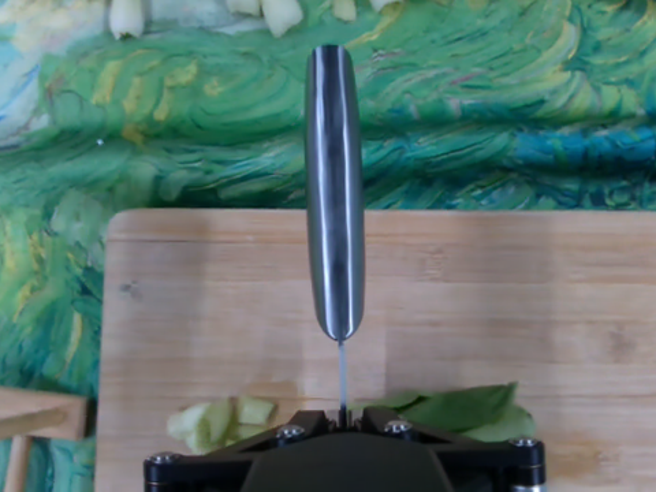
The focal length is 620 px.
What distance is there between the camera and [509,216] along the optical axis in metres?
0.328

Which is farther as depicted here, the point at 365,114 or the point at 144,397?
the point at 365,114

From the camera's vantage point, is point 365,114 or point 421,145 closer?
point 421,145

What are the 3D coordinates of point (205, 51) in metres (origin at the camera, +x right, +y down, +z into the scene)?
(-0.070, -0.111, 0.360)

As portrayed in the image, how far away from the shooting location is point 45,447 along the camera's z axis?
0.331 m

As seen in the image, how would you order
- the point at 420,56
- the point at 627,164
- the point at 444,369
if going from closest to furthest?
the point at 444,369, the point at 627,164, the point at 420,56

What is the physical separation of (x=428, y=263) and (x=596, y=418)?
0.386 ft

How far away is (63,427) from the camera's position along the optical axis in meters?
0.319

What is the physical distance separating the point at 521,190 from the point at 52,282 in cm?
26.0

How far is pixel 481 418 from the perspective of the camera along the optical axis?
0.297m

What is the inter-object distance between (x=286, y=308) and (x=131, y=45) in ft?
0.576

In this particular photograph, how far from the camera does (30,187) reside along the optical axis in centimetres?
34.3

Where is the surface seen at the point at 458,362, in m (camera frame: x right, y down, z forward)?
(0.068, 0.061, 0.317)

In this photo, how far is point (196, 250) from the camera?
0.325m

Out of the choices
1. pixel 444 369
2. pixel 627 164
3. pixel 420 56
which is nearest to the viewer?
pixel 444 369

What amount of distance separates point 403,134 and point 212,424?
0.180 metres

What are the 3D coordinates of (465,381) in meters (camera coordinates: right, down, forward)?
(0.071, 0.070, 0.316)

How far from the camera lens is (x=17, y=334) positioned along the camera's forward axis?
13.18 inches

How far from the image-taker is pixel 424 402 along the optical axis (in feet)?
1.007

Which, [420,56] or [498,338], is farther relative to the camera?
[420,56]

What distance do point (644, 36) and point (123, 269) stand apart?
0.325m

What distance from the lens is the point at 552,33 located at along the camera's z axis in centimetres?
36.4

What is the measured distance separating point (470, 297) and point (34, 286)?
23.2cm
